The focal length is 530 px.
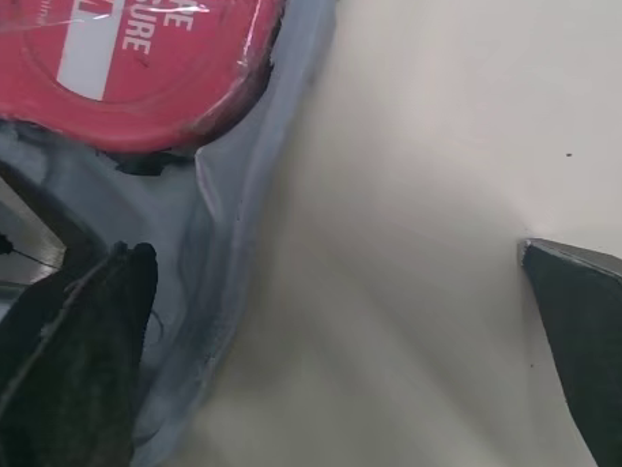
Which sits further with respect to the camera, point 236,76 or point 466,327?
point 466,327

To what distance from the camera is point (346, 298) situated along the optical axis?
0.369 ft

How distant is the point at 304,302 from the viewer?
0.359 ft

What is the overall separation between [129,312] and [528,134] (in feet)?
0.265

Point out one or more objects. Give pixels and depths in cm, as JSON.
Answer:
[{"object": "red tape measure", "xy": [127, 10], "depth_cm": 8.6}]

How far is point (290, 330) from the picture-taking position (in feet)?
0.363

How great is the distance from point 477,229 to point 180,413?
6.9 centimetres

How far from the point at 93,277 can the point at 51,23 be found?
0.151ft

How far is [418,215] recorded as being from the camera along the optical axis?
110 millimetres

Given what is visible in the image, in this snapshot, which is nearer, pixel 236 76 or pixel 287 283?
pixel 236 76

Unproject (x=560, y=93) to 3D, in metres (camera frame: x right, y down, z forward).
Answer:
(0.049, -0.028, 0.106)

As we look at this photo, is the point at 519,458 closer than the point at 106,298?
No

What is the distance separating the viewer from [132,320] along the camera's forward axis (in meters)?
0.084

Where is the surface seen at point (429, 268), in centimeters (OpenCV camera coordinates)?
(2.4, 0.7, 11.1)

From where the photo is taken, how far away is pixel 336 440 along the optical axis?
4.55 inches

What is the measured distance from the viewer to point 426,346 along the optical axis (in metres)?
0.112

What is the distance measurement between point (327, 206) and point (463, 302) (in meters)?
0.033

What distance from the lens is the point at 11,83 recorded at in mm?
93
